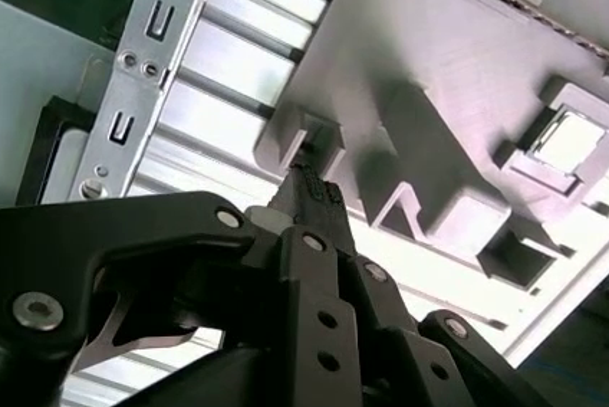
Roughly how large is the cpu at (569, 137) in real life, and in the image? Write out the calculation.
Actual size ~ 3.4 cm
Endpoints: (550, 166), (583, 117)
Size in pixels = sqrt((583 - 550)**2 + (166 - 117)**2) = 59 px
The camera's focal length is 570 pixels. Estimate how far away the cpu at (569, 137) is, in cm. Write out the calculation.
Depth = focal length * actual size / size in pixels = 570 * 3.4 / 59 = 32.8 cm
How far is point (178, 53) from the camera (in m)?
0.180
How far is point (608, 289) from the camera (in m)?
1.350
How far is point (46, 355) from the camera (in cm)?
7.1
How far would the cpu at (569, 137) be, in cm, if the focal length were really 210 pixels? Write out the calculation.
Depth = focal length * actual size / size in pixels = 210 * 3.4 / 59 = 12.1 cm
